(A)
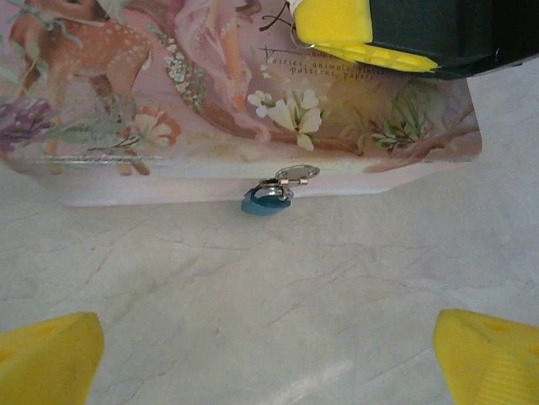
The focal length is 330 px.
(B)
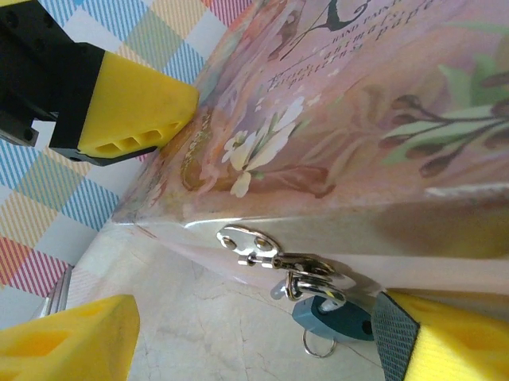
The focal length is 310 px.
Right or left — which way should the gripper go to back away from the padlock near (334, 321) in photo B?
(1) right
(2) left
2
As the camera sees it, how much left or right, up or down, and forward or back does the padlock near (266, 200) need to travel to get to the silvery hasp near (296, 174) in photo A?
0.6 in right, 0.5 in up, 1.0 in back
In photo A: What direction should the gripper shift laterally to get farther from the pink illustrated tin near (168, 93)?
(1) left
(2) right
2
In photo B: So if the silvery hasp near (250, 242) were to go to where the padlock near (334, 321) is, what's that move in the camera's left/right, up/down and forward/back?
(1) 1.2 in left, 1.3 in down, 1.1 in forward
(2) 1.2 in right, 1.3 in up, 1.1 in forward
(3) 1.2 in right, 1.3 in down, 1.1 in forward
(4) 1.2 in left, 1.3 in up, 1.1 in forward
3
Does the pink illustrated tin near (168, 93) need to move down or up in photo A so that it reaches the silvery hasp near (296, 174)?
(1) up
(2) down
2
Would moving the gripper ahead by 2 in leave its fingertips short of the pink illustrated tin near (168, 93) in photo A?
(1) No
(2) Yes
2
